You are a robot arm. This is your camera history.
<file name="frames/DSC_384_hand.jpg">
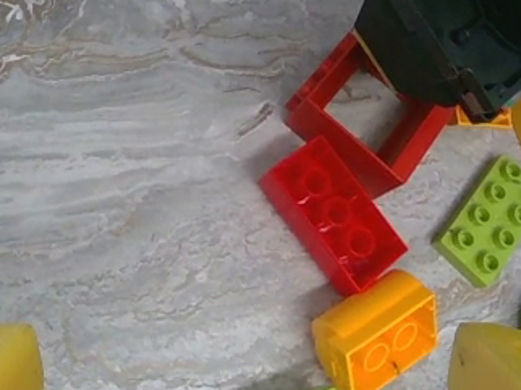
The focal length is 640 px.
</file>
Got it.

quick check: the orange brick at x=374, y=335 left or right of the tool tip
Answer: right
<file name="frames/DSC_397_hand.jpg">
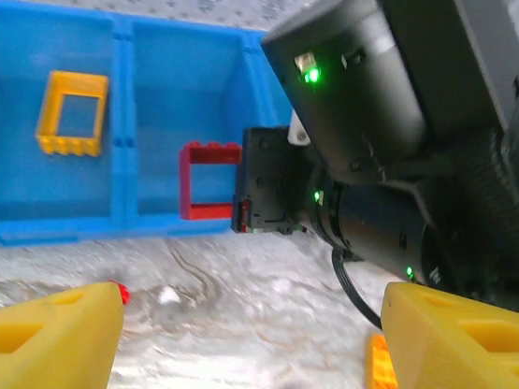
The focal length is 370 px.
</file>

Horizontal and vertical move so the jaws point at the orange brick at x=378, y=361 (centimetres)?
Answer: right 14.4 centimeters and down 30.4 centimeters
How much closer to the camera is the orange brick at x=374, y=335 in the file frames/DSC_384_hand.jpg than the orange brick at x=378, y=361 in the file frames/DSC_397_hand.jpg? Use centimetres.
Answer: 16.2 centimeters
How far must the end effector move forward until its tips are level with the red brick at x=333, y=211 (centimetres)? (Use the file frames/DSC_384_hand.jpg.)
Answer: 16.6 centimeters
